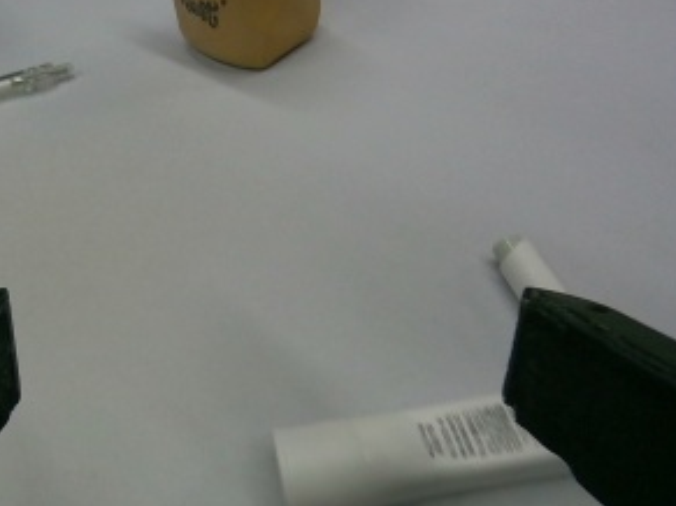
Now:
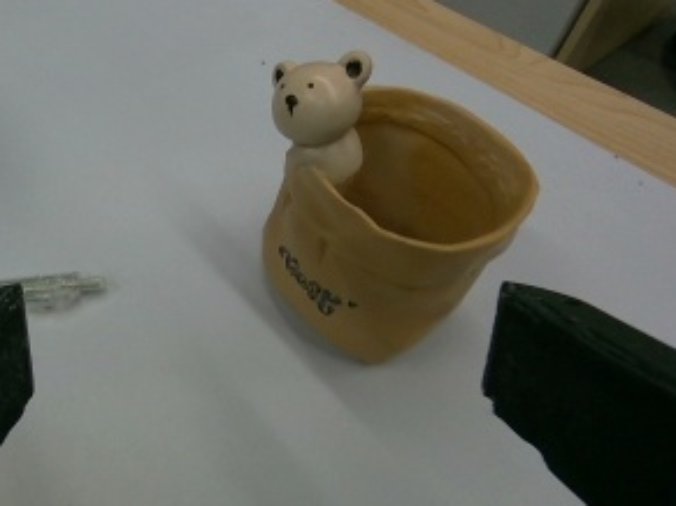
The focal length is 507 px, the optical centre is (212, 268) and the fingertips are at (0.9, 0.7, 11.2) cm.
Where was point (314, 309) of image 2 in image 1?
[208, 28]
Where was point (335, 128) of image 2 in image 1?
out of view
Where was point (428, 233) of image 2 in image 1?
out of view
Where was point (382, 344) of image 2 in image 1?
[265, 40]
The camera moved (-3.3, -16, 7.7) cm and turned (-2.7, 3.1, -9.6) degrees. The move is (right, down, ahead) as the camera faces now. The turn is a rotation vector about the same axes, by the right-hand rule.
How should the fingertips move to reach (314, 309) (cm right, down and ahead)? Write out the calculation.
Same point in image 1: (208, 28)
Lens distortion: small
Without the rotation = (208, 28) rotated by (2.7, -3.1, 9.6) degrees = (223, -1)
Shift in y = -1 - 309 = -310 px
Pixels from centre = -1 - 268 = -269 px
Depth = (focal length * move down - pixels from centre * move ahead) / shift = (507 * (-16) - (-269) * 7.7) / (-310) = (-8112 - (-2071.3)) / (-310) = -6040.7 / (-310) = 19.5 cm
Right of the camera = (x - centre x) * depth / focal length = (314 - 212) * 19.5 / 507 = 3.9 cm
Down from the camera = (y - centre y) * depth / focal length = (309 - 268) * 19.5 / 507 = 1.6 cm
From the fingertips = (right, down, depth) - fingertips = (3.9, 1.6, 19.5) - (0.9, 0.7, 11.2) = (3.0, 0.9, 8.3) cm
Between the fingers? no
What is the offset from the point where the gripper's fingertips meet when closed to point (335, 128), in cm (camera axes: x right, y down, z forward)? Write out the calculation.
Same point in image 1: out of view, so can't triangulate
Depth ≈ 15.2 cm
Right of the camera = (x - centre x) * depth / focal length = (335 - 212) * 15.2 / 507 = 3.7 cm
Down from the camera = (y - centre y) * depth / focal length = (128 - 268) * 15.2 / 507 = -4.2 cm
From the fingertips = (right, down, depth) - fingertips = (3.7, -4.2, 15.2) - (0.9, 0.7, 11.2) = (2.8, -4.9, 4.0) cm
Between the fingers? no
